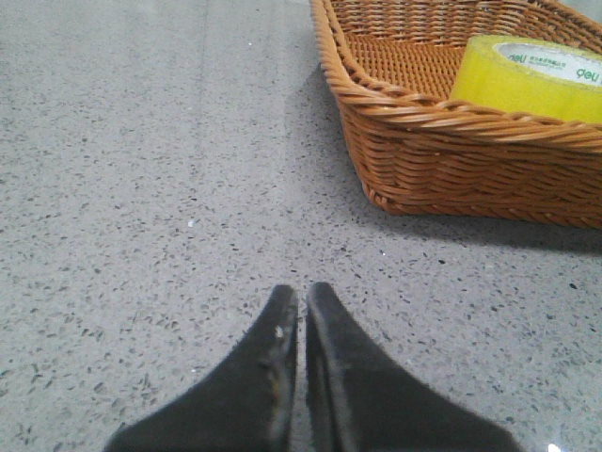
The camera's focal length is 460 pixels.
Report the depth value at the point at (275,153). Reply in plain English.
The distance from the camera to the point at (275,153) is 26.6 cm.
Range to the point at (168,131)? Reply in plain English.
The image puts the point at (168,131) at a depth of 27.1 cm.
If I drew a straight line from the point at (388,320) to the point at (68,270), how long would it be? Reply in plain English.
The distance separating the point at (388,320) and the point at (68,270) is roughly 12.2 cm.
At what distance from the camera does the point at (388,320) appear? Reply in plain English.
The depth of the point at (388,320) is 17.8 cm.
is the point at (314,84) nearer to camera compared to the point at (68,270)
no
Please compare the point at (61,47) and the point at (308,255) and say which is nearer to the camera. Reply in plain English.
Weighing the point at (61,47) against the point at (308,255) for camera distance, the nearer is the point at (308,255).
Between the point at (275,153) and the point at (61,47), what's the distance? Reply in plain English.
Measured point to point, the point at (275,153) and the point at (61,47) are 20.6 cm apart.
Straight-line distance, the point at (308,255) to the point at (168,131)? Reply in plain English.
A straight line from the point at (308,255) to the point at (168,131) would be 12.5 cm long.
